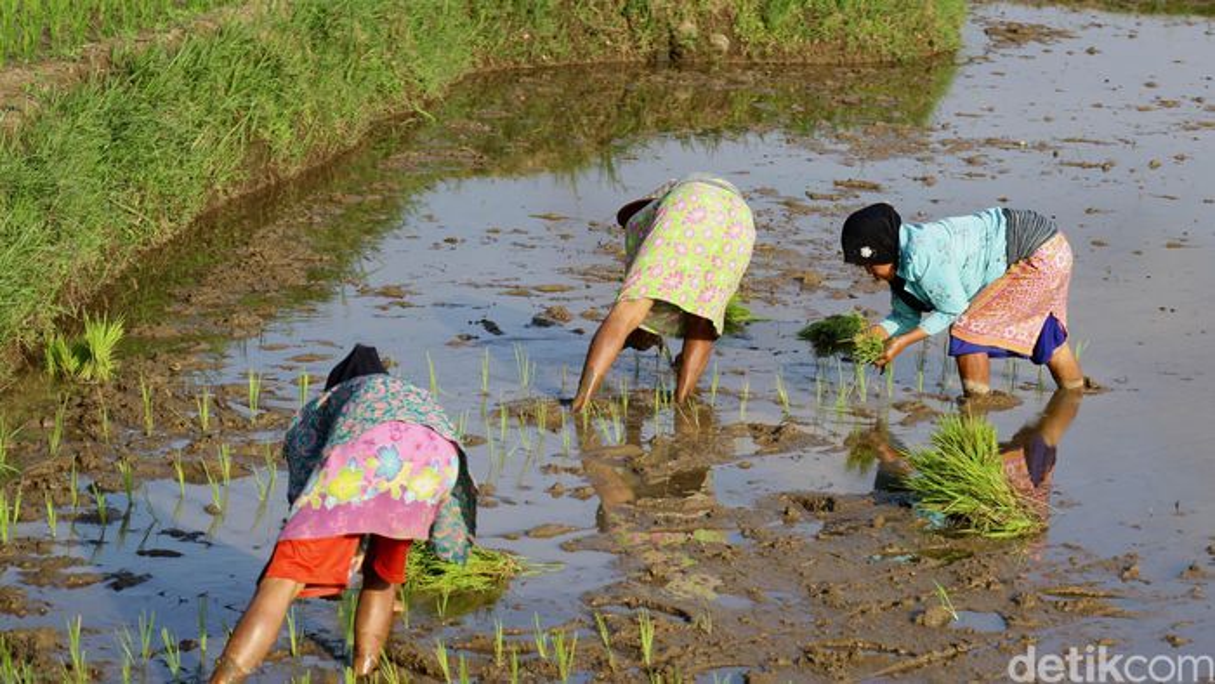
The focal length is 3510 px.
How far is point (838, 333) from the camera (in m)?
16.69
